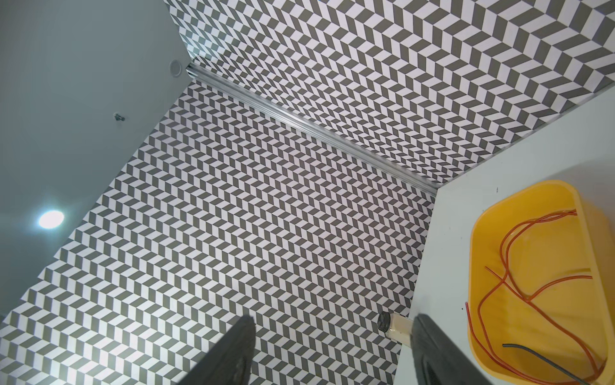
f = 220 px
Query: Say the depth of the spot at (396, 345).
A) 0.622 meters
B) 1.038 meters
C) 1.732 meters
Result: A
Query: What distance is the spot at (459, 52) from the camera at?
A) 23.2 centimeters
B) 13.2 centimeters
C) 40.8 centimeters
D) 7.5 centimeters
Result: C
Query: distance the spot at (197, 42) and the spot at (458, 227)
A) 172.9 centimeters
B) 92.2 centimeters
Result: B
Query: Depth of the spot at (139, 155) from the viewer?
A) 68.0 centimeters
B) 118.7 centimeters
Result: A
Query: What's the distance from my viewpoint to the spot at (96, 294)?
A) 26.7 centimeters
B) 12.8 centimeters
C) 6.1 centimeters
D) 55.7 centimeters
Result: D
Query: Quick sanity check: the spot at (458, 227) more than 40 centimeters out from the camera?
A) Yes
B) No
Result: A
